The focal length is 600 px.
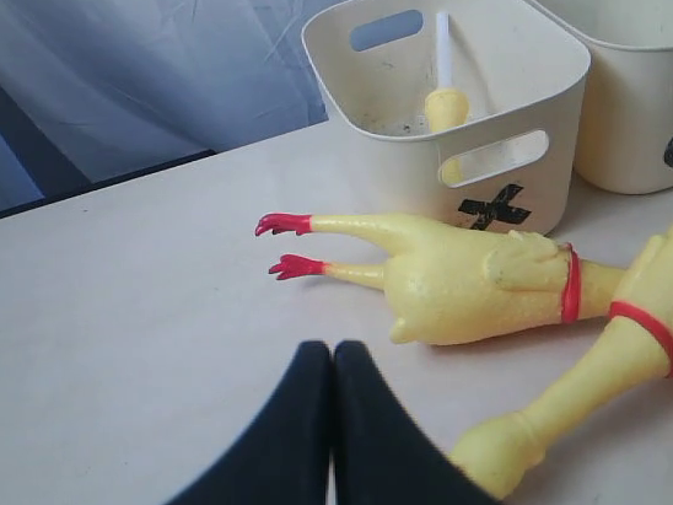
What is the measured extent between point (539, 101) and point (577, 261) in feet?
0.347

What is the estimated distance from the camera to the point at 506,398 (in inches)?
16.07

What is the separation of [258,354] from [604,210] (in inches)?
12.08

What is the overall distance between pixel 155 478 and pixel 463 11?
1.562 feet

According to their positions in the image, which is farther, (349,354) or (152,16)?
(152,16)

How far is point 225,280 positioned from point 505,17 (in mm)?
335

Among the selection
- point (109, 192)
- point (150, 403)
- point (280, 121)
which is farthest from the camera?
point (280, 121)

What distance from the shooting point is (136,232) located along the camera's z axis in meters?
0.609

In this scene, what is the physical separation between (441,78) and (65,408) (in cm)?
42.6

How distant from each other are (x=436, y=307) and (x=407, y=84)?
1.030 ft

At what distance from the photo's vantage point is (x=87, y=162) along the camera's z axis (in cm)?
99.3

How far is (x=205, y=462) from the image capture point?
0.419 metres

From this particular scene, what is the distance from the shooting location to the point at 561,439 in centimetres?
38.3

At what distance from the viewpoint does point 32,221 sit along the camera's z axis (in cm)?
65.9

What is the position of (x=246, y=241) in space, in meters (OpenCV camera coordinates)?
(-0.085, -0.010, 0.567)

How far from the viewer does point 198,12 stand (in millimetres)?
734

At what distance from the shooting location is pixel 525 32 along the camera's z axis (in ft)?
1.628

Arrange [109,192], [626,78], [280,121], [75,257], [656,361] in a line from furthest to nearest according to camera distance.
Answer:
[280,121]
[109,192]
[75,257]
[626,78]
[656,361]

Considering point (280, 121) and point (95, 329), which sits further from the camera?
point (280, 121)

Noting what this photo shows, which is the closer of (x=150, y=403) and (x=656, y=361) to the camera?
(x=656, y=361)

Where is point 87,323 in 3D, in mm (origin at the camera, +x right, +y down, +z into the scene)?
(-218, 62, 533)

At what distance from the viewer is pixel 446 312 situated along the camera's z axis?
394mm

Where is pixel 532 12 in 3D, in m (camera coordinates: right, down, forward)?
(0.156, -0.191, 0.479)
